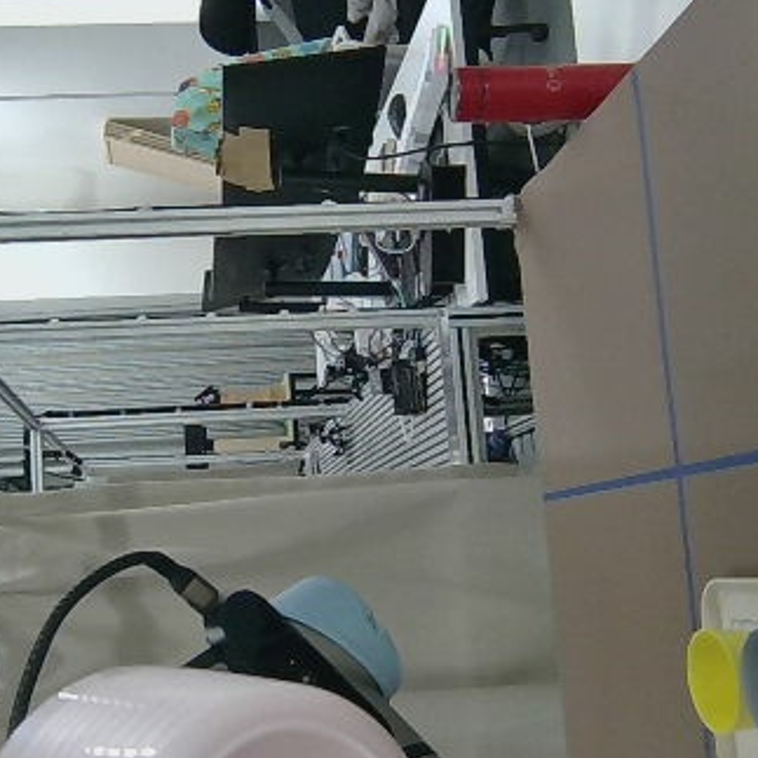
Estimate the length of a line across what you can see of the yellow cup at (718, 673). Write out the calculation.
True span ≈ 7.5 cm
Edges: (716, 629), (721, 732)
Span in the image = √((721 − 716)² + (732 − 629)²) = 103 px
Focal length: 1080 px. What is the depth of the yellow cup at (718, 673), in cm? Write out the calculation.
Distance = focal length × true span / span in the image = 1080 × 7.5 / 103 = 78.6 cm
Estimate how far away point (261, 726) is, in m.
0.233
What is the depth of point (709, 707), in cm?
81.3
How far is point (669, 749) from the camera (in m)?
1.064
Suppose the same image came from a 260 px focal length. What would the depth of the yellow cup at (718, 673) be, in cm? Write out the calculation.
Distance = focal length × true span / span in the image = 260 × 7.5 / 103 = 18.9 cm
